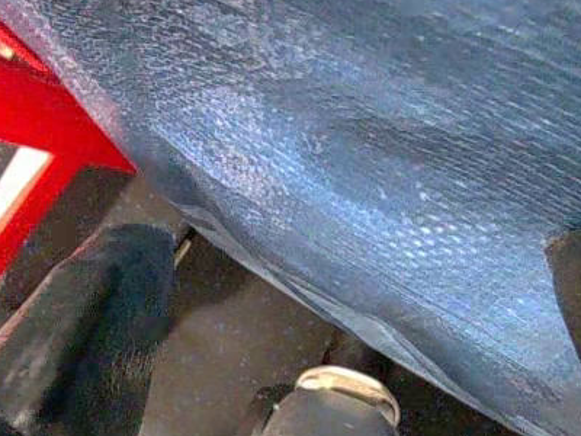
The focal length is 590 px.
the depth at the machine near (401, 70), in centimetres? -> Approximately 8.1 centimetres
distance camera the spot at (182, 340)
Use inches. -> Approximately 24.9 inches
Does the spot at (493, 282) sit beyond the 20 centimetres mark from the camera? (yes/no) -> No
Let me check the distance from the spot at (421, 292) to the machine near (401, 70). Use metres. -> Approximately 0.083 metres
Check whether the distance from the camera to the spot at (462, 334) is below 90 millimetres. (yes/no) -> No
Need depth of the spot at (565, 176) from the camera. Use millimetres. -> Approximately 86 millimetres
